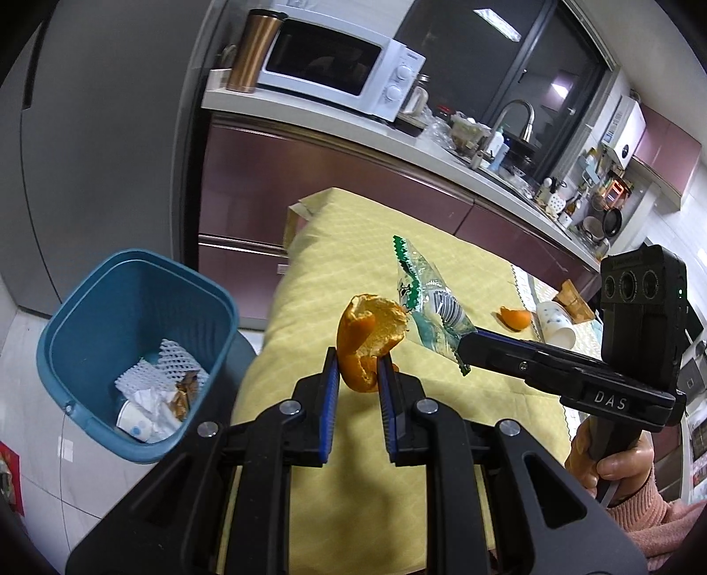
<question>How much farther from the viewer is point (248, 164) than point (484, 327) (centimeters)? No need to be exact.</question>
<answer>22cm</answer>
<question>How much farther from the viewer is point (270, 196) than point (160, 266) (centimeters)? No need to be exact.</question>
<answer>35cm</answer>
<question>How much farther from the viewer is point (223, 231) than point (525, 333) (centimeters)? No need to be exact.</question>
<answer>29cm</answer>
<question>Looking at this photo, what's the depth of point (463, 404) (centimeters)? No need to be exact.</question>
<answer>21cm</answer>
